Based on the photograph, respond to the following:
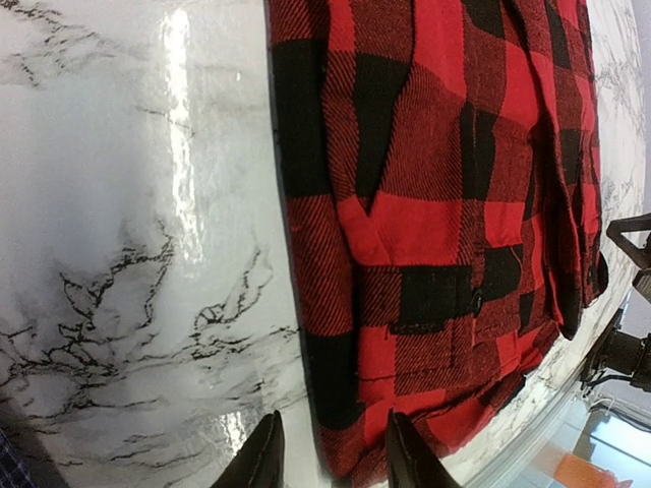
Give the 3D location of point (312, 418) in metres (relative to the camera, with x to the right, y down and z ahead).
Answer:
(-0.007, 0.061, 0.114)

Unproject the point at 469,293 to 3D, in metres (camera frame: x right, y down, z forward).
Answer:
(0.043, 0.013, 0.100)

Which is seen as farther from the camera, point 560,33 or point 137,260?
point 560,33

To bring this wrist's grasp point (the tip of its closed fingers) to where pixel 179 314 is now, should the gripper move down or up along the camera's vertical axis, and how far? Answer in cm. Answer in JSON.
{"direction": "up", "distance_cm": 3.7}

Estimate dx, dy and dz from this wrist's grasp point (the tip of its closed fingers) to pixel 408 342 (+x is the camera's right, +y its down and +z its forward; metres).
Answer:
(0.022, -0.026, 0.006)

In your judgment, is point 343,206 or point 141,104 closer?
point 141,104

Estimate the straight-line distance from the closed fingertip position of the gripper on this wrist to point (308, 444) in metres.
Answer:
0.033

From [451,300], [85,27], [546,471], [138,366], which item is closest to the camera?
[85,27]

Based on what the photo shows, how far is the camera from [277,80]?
0.080 m

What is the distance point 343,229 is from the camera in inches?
3.59

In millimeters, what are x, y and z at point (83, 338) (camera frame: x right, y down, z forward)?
(-62, 22, 69)

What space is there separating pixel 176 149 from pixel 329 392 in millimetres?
85

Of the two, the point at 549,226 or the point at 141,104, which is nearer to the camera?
the point at 141,104

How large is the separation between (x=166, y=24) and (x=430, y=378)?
0.418ft

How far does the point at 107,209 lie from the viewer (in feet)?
0.222

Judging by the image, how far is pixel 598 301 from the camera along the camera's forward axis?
32.0cm

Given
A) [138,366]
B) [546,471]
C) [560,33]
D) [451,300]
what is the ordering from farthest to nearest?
[546,471], [560,33], [451,300], [138,366]

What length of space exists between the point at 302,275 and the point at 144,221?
4.4 centimetres

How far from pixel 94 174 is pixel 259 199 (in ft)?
0.141

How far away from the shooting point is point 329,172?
0.279ft

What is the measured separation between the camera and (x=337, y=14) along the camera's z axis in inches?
2.65

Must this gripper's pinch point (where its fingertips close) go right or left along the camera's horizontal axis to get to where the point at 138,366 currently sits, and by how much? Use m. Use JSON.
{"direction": "left", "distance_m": 0.053}

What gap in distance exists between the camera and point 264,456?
0.069 metres

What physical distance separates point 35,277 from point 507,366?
0.630 ft

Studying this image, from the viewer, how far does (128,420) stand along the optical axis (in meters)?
0.078

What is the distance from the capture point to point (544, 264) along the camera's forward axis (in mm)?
167

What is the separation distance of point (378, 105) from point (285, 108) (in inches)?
0.96
